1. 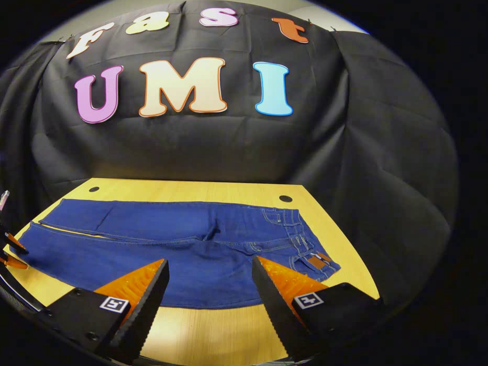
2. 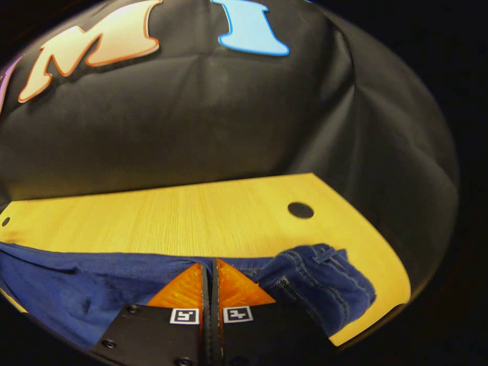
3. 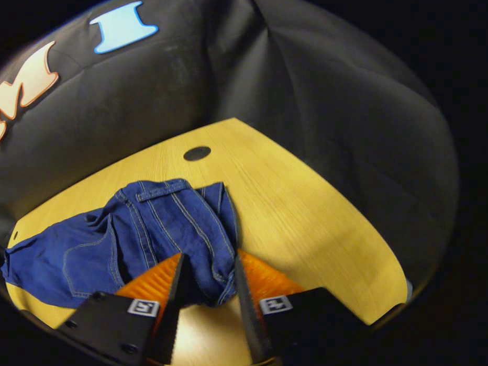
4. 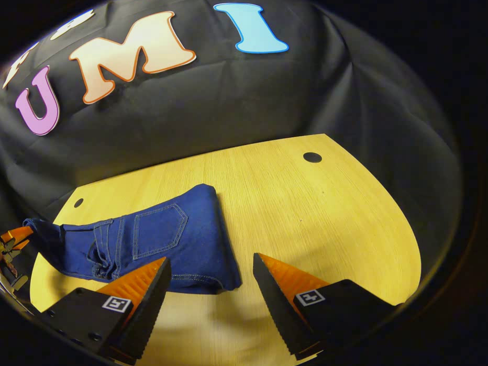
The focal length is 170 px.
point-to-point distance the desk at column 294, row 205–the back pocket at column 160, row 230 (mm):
289
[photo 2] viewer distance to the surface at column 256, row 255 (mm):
230
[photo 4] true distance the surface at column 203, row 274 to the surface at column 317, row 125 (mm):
656
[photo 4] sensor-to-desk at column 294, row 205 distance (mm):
357
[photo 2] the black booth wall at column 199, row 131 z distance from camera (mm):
323
